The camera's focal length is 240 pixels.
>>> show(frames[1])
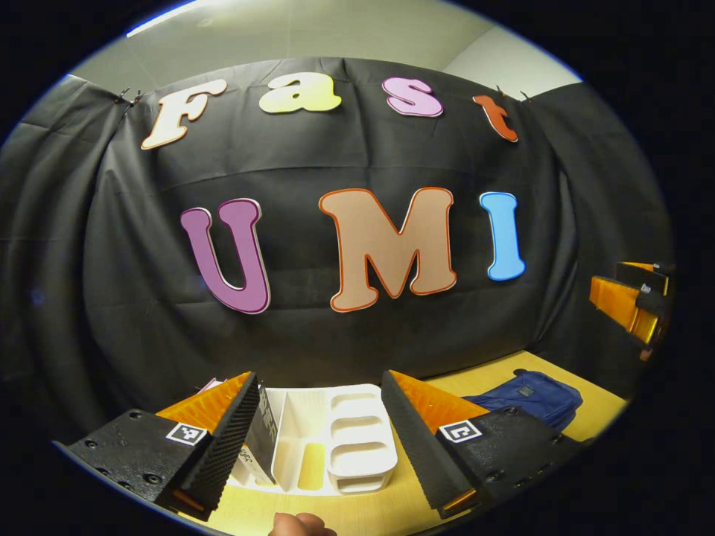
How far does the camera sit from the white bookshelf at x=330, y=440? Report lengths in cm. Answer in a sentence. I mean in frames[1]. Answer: The photo places the white bookshelf at x=330, y=440 at a depth of 26.5 cm.
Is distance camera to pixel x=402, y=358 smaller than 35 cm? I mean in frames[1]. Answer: no
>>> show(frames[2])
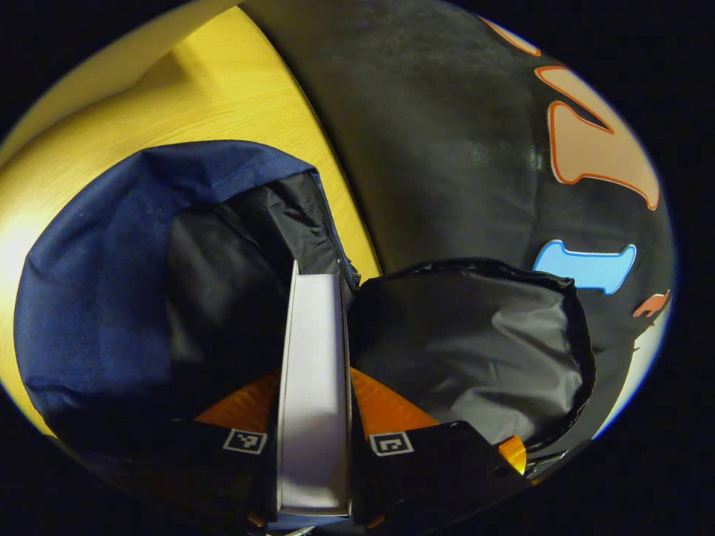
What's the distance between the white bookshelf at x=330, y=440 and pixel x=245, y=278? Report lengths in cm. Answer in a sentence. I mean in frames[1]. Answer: In the real scene, the white bookshelf at x=330, y=440 and pixel x=245, y=278 are separated by 39.7 cm, point to point.
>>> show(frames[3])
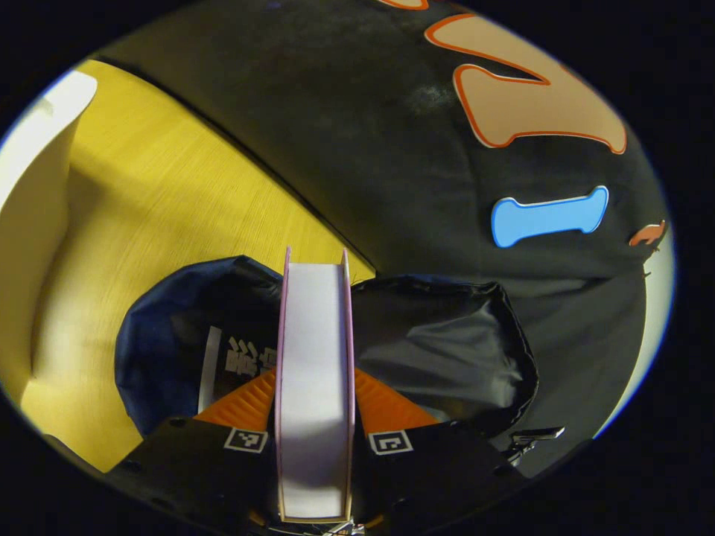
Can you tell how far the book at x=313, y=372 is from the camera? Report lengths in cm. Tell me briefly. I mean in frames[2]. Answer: The book at x=313, y=372 is at a depth of 10.4 cm.
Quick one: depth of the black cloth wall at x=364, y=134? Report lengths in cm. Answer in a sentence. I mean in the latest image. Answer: Seen from the camera, the black cloth wall at x=364, y=134 lies at a depth of 24.5 cm.
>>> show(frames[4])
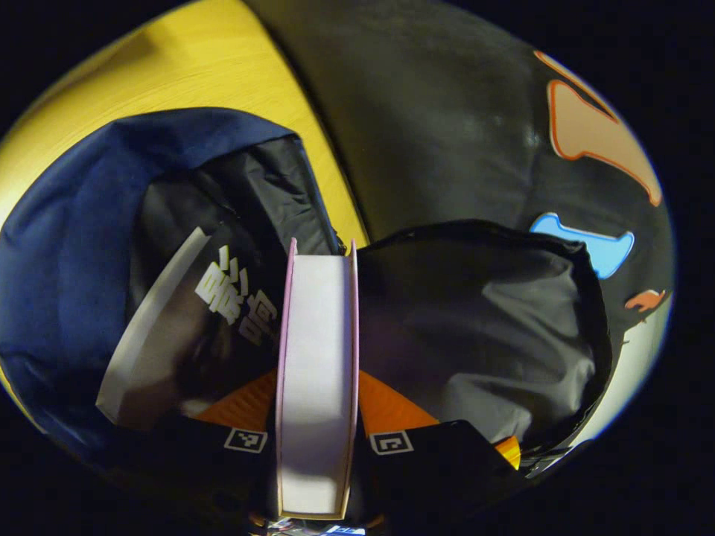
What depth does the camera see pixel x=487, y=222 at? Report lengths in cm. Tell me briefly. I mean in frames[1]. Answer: Pixel x=487, y=222 is at a depth of 60.6 cm.
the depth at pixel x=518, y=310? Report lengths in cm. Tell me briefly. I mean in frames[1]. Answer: The camera sees pixel x=518, y=310 at a depth of 66.2 cm.
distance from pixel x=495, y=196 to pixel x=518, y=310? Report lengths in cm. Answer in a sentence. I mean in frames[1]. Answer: The direct distance between pixel x=495, y=196 and pixel x=518, y=310 works out to 42.2 cm.
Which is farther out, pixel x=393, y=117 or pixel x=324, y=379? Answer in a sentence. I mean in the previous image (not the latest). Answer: Ranking pixel x=393, y=117 and pixel x=324, y=379 by depth, the farther comes out as pixel x=393, y=117.
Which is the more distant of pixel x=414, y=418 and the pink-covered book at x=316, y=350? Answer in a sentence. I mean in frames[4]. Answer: Of pixel x=414, y=418 and the pink-covered book at x=316, y=350, the one farther from the camera is the pink-covered book at x=316, y=350.
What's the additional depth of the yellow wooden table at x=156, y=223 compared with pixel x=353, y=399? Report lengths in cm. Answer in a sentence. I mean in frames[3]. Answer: The camera's distance to the yellow wooden table at x=156, y=223 is greater than its distance to pixel x=353, y=399 by 9.4 cm.
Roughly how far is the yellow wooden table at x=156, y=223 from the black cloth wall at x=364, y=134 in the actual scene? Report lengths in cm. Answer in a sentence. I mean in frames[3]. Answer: The estimated distance from the black cloth wall at x=364, y=134 to the yellow wooden table at x=156, y=223 is 27.0 cm.
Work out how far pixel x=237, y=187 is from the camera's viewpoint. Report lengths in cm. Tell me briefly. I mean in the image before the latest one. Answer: Pixel x=237, y=187 lies at roughly 29.8 cm from the camera.
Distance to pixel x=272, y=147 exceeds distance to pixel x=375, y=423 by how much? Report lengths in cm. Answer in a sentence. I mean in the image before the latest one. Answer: How much farther pixel x=272, y=147 is than pixel x=375, y=423 from the camera: 19.1 cm.
